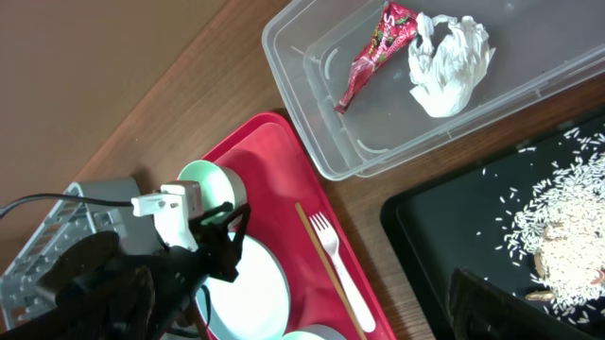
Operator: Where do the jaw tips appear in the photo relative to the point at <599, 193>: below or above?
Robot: below
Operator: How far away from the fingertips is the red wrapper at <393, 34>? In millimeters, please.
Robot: roughly 327 millimeters
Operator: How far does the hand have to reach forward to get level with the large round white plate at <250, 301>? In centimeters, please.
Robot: roughly 27.0 centimeters
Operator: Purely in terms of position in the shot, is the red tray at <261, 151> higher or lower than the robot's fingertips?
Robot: higher
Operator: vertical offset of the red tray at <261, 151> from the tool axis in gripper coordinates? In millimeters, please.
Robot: down 94 millimeters
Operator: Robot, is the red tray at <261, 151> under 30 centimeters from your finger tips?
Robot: nope
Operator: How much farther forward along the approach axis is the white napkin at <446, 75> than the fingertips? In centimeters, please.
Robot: roughly 23.9 centimeters
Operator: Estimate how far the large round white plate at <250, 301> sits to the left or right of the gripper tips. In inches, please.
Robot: left 3.0 inches
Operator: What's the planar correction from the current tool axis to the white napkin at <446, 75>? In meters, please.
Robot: right 0.142 meters / up 0.031 meters
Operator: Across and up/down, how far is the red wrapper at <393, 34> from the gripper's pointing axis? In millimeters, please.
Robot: right 103 millimeters / up 67 millimeters
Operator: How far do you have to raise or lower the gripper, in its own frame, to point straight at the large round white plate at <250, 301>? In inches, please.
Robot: down 12.2 inches
